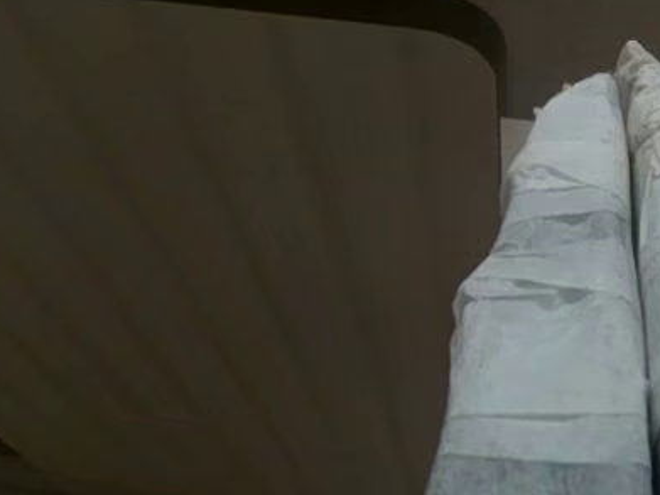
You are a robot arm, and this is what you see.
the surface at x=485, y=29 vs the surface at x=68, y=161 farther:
The surface at x=68, y=161.
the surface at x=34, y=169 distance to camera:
47 centimeters.
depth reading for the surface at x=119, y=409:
78 centimeters.
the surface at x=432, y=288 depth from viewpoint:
49 centimeters.
